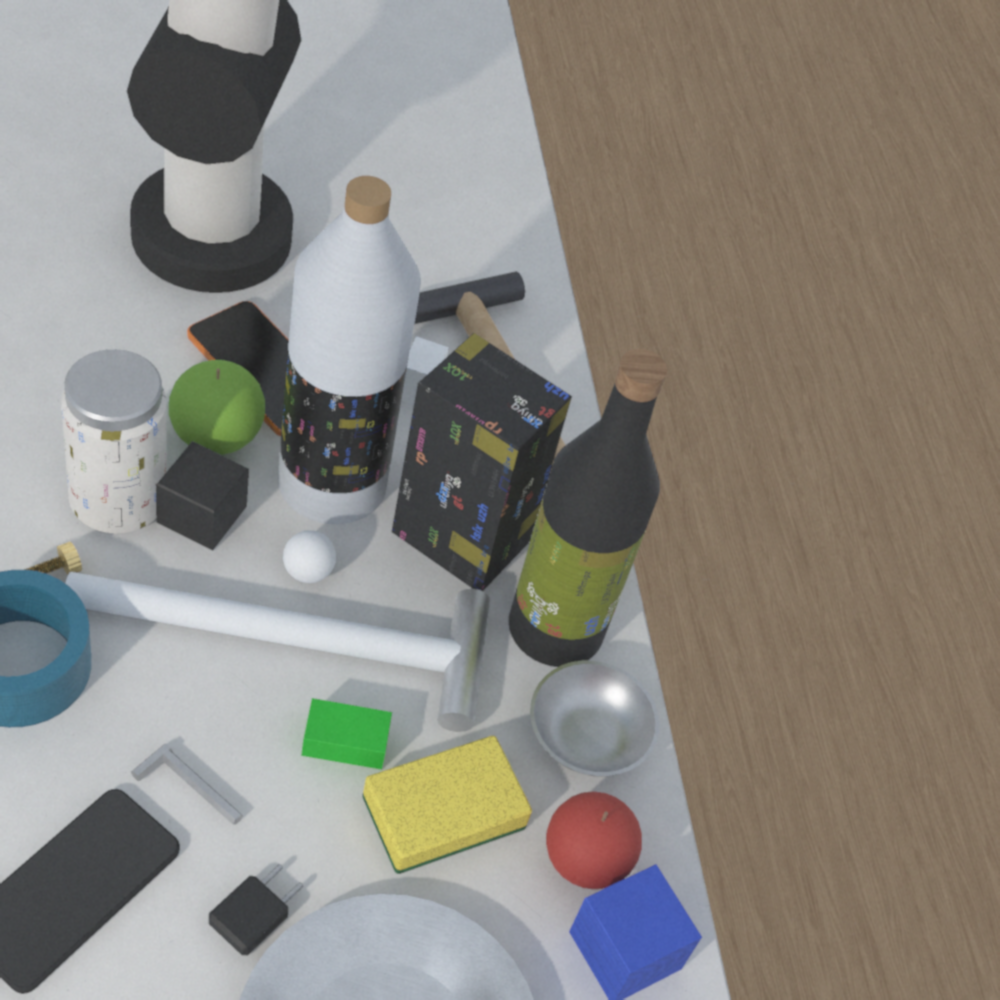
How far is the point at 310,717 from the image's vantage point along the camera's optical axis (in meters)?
1.166

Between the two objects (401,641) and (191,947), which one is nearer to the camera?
(191,947)

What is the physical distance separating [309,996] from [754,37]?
2.630 metres

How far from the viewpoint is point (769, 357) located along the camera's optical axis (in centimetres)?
275.1

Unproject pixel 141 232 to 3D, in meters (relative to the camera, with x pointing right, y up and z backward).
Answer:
(-0.308, 0.230, -1.417)

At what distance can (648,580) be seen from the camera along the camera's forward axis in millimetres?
2429

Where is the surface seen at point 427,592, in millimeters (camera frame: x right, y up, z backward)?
(-56, -72, -1277)

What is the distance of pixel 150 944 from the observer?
42.30 inches

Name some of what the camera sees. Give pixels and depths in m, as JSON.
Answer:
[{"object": "sponge", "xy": [446, 804], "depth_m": 1.138}, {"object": "phone", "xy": [77, 886], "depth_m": 1.082}]

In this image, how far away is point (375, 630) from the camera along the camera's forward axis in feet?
3.998

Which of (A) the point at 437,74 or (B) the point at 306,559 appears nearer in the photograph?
(B) the point at 306,559

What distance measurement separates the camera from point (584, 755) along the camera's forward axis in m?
1.207

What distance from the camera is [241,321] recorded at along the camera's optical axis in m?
1.407

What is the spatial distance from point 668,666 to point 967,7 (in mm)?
1864

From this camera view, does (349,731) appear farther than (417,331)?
No

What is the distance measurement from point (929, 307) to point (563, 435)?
1.671 metres

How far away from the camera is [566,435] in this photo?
4.585ft

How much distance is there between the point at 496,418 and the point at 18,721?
394mm
